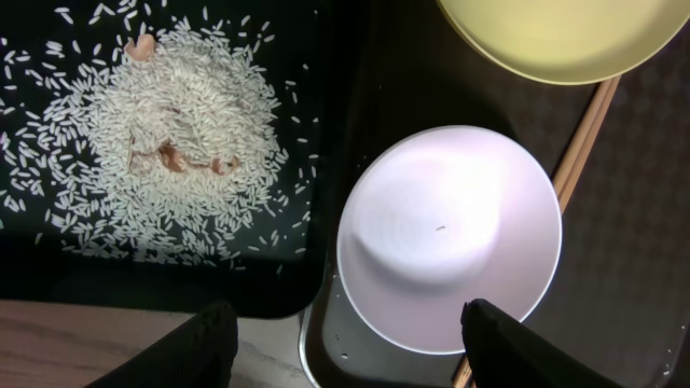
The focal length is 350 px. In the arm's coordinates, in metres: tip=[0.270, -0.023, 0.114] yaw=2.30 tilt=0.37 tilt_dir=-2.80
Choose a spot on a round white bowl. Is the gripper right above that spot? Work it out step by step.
Round white bowl: at (449, 232)
Going straight down, the gripper lands at: (319, 232)
Gap right in the picture ≈ 0.084 m
Gap up in the picture ≈ -0.004 m
Picture right, in the arm's axes = (cos(yaw), sin(yaw)) = (cos(2.30), sin(2.30)) = (-0.666, 0.746)
Picture up, in the arm's axes = (-sin(yaw), cos(yaw)) = (-0.746, -0.666)
Move = gap right × picture right + gap up × picture up = 0.084 × (-0.666, 0.746) + (-0.004) × (-0.746, -0.666) = (-0.053, 0.065) m
New position = tip + move = (0.270, -0.023) + (-0.053, 0.065) = (0.217, 0.042) m
Length of the move = √((-0.053)² + 0.065²) = 0.084 m
Lined up (within 0.02 m)? 0.084 ≥ 0.02, so no
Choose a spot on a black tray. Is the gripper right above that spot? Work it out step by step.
Black tray: at (49, 275)
Going straight down, the gripper lands at: (319, 232)
Gap right in the picture ≈ -0.143 m
Gap up in the picture ≈ -0.020 m
Picture right, in the arm's axes = (cos(yaw), sin(yaw)) = (cos(2.30), sin(2.30)) = (-0.666, 0.746)
Picture up, in the arm's axes = (-sin(yaw), cos(yaw)) = (-0.746, -0.666)
Move = gap right × picture right + gap up × picture up = -0.143 × (-0.666, 0.746) + (-0.020) × (-0.746, -0.666) = (0.110, -0.093) m
New position = tip + move = (0.270, -0.023) + (0.110, -0.093) = (0.380, -0.116) m
Length of the move = √(0.110² + (-0.093)²) = 0.144 m
Lined up (within 0.02 m)? 0.144 ≥ 0.02, so no
